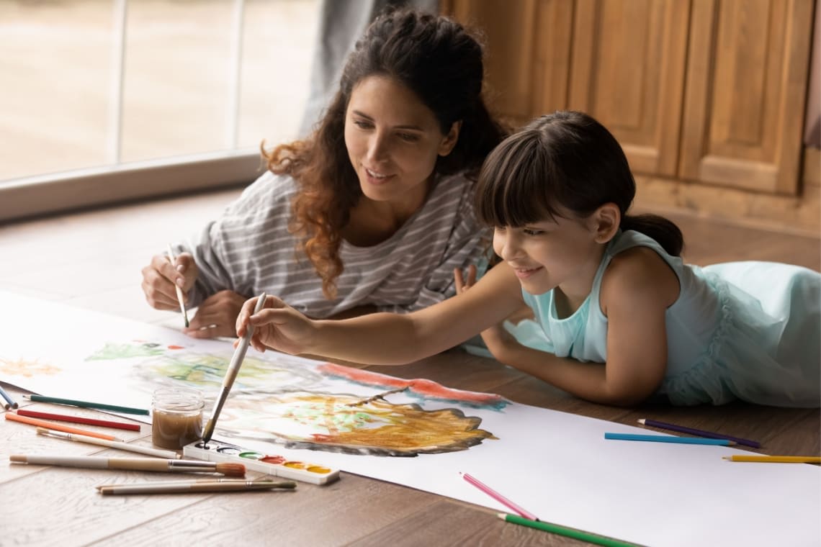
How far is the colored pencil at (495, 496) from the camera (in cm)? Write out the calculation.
Edge pixels: (461, 473), (534, 520)
Actual size across the view: about 10.5 cm
Apparent size = sqrt((534 - 461)^2 + (520 - 473)^2) = 87 px
Focal length: about 2130 px
Depth = focal length * actual size / apparent size = 2130 * 10.5 / 87 = 257.1 cm
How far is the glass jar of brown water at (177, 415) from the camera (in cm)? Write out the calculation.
Edge pixels: (177, 387), (177, 451)
Actual size across the view: about 8.0 cm
Apparent size = 451 - 387 = 64 px
Depth = focal length * actual size / apparent size = 2130 * 8.0 / 64 = 266.2 cm
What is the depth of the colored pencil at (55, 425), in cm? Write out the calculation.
Edge pixels: (5, 415), (119, 440)
Actual size across the view: about 15.1 cm
Apparent size = sqrt((119 - 5)^2 + (440 - 415)^2) = 117 px
Depth = focal length * actual size / apparent size = 2130 * 15.1 / 117 = 274.9 cm
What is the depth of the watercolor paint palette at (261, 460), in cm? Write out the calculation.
Edge pixels: (185, 445), (338, 478)
Actual size across the view: about 19.3 cm
Apparent size = sqrt((338 - 185)^2 + (478 - 445)^2) = 157 px
Depth = focal length * actual size / apparent size = 2130 * 19.3 / 157 = 261.8 cm
